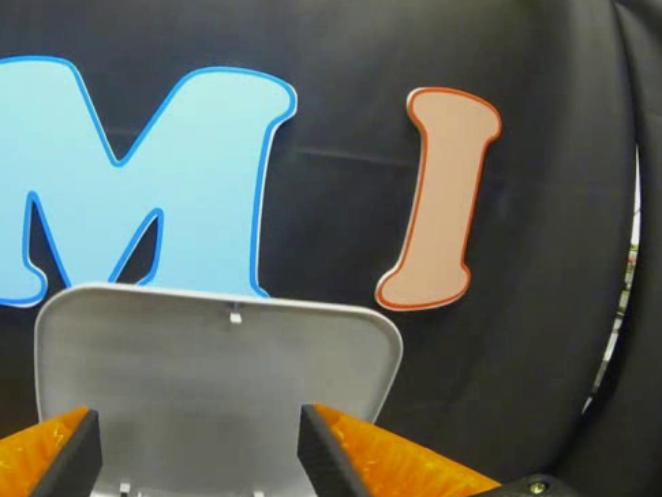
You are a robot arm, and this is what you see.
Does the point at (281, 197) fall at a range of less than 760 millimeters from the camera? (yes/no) yes
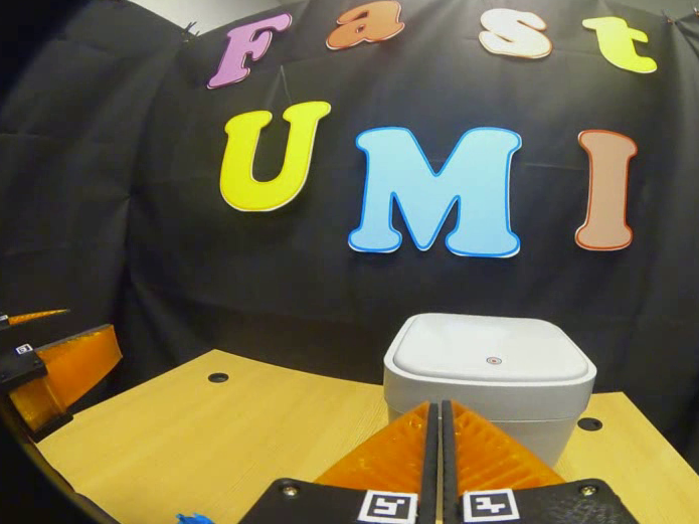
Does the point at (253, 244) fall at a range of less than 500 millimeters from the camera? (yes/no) no
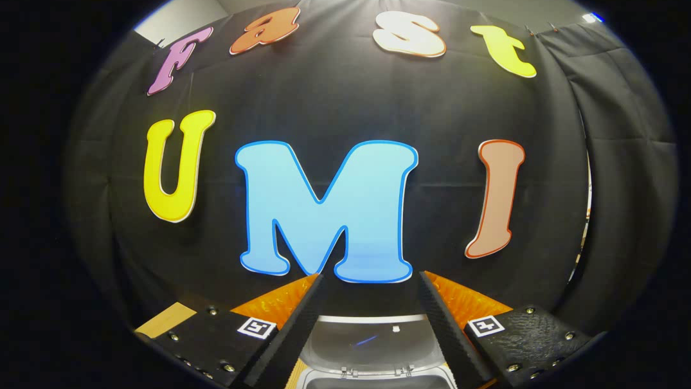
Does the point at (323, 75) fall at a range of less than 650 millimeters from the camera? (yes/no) yes
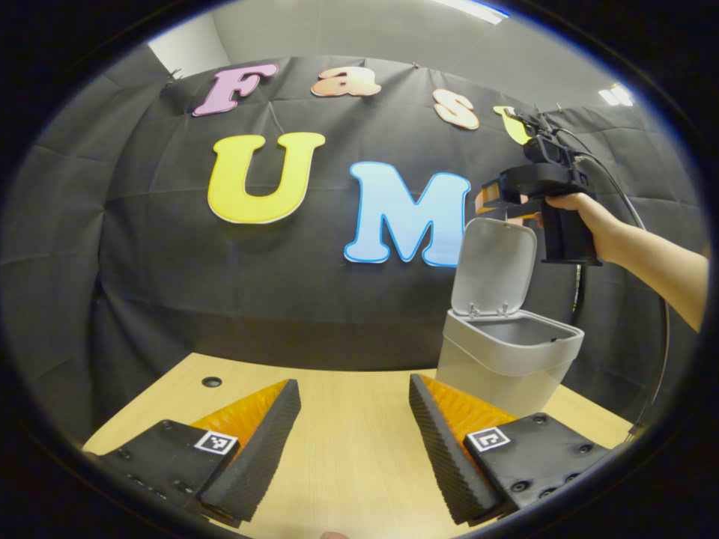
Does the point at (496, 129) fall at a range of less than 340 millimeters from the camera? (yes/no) no
